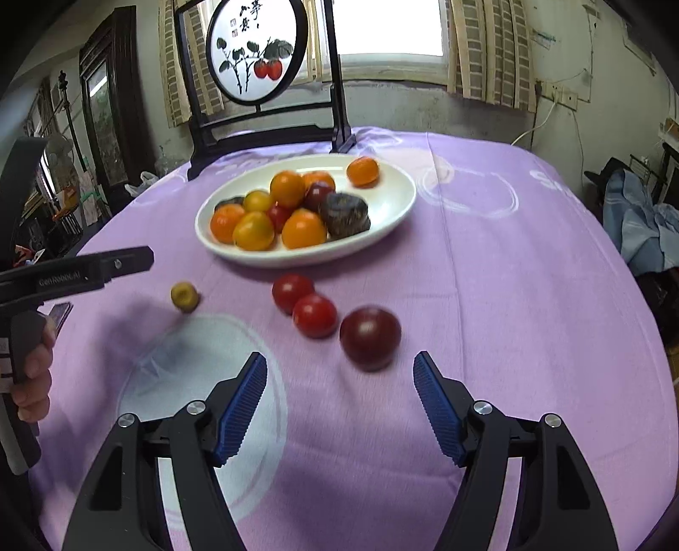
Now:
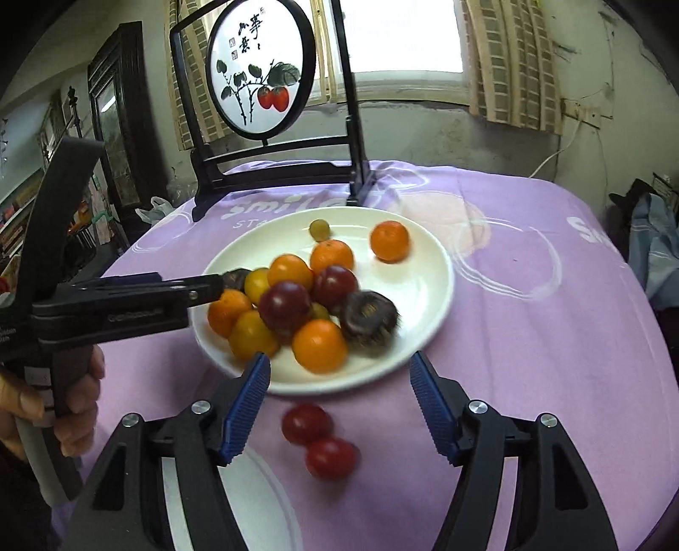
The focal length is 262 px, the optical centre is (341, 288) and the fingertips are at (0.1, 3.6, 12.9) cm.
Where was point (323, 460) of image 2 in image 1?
[307, 311]
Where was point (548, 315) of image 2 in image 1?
[505, 229]
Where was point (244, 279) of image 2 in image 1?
[242, 199]
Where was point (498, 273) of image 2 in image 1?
[459, 199]
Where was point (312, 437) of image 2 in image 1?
[298, 296]
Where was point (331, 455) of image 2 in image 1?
[314, 305]
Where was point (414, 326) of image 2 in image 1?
[382, 220]
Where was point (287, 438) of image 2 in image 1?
[276, 303]
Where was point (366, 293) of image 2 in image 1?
[342, 193]
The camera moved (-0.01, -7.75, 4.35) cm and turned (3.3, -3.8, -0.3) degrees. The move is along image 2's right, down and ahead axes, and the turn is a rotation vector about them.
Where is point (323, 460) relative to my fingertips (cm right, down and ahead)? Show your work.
In image 1: (307, 311)
Lens distortion: too large to triangulate
Depth ≈ 12.8 cm
Right of the camera ≈ -1.0 cm
Down from the camera ≈ 10.0 cm
From the fingertips = (right, down, depth) - fingertips = (-1.0, 10.0, 12.8) - (0.1, 3.6, 12.9) = (-1.1, 6.4, -0.1) cm
Between the fingers? no
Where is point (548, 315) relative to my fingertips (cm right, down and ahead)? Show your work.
In image 1: (505, 229)
Lens distortion: too large to triangulate
Depth ≈ 19.2 cm
Right of the camera ≈ 19.9 cm
Down from the camera ≈ 2.6 cm
From the fingertips = (right, down, depth) - fingertips = (19.9, 2.6, 19.2) - (0.1, 3.6, 12.9) = (19.8, -1.0, 6.3) cm
Between the fingers? no
